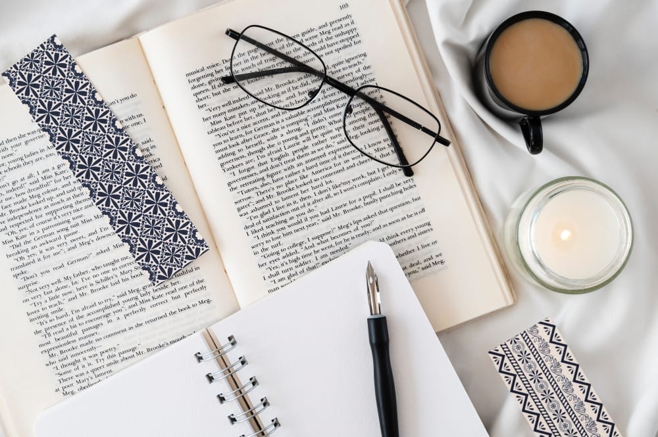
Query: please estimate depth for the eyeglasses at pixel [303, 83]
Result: 448 millimetres
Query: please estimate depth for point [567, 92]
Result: 421 millimetres
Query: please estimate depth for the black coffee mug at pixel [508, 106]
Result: 423 millimetres
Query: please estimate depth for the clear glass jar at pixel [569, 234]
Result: 425 millimetres
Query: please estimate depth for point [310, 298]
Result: 436 millimetres
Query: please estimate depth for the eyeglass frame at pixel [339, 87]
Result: 445 millimetres
